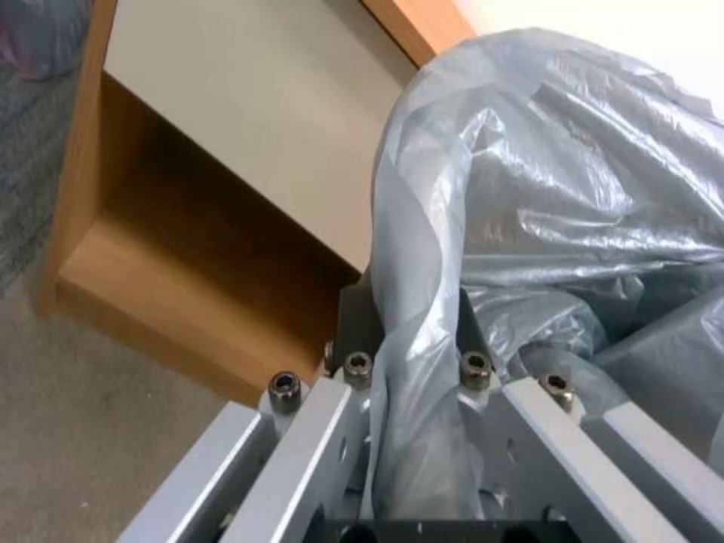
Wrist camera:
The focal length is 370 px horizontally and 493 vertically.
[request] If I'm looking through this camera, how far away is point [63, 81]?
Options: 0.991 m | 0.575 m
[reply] 0.575 m
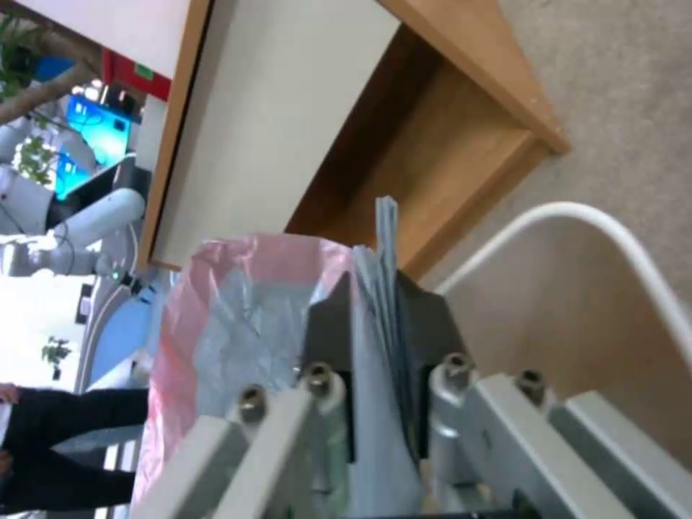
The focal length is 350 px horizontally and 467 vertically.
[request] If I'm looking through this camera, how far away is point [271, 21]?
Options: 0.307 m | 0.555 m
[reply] 0.307 m
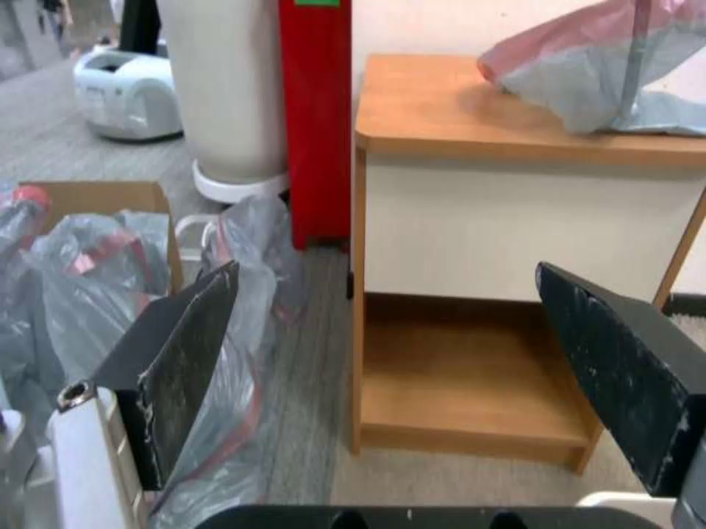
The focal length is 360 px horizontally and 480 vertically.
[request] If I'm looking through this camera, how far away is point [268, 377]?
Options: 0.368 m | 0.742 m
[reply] 0.742 m
